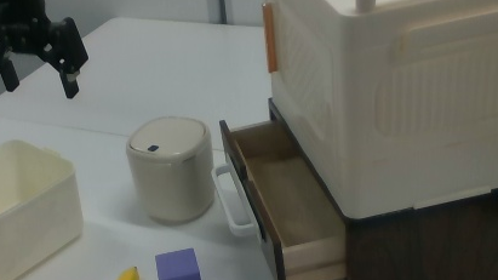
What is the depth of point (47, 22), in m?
0.89
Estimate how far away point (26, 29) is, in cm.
88.5
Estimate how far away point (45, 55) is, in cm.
89.2
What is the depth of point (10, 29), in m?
0.89
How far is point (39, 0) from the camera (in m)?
0.87
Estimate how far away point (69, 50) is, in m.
0.88
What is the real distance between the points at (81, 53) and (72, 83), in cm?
4.1
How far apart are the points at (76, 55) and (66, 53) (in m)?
0.02
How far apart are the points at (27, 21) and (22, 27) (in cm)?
1.5
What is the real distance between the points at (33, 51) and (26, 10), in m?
0.06
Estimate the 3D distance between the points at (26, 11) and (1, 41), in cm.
6.7
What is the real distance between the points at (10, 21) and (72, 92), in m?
0.12
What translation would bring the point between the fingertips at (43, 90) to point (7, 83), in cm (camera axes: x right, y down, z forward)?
-4.6, -1.0, 0.0
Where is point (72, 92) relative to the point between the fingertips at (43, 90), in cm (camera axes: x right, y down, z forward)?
4.3, 0.7, -2.7
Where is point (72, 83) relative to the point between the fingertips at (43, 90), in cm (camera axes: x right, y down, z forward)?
4.5, -0.4, -3.8
